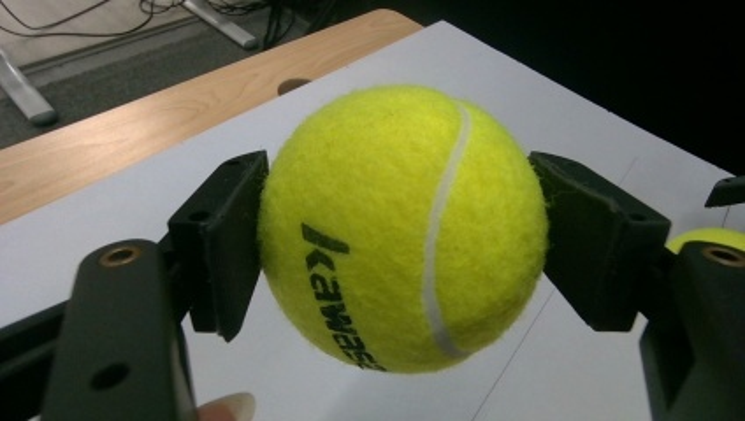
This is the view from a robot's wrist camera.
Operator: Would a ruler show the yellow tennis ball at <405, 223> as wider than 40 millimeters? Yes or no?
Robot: Yes
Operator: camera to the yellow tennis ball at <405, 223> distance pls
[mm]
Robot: 71 millimeters, roughly.
